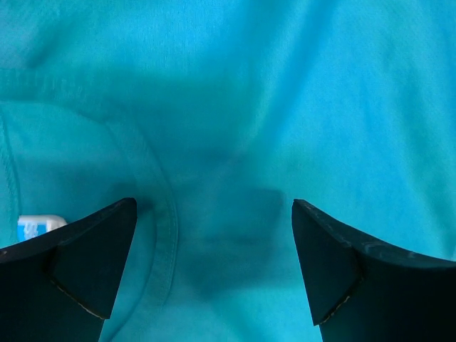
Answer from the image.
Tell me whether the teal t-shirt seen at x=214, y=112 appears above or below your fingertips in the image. Above.
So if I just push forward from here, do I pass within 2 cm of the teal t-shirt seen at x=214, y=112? Nope.
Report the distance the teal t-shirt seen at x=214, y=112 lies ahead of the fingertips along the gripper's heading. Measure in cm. Roughly 3.5 cm.
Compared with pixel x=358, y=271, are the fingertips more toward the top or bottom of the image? Top.
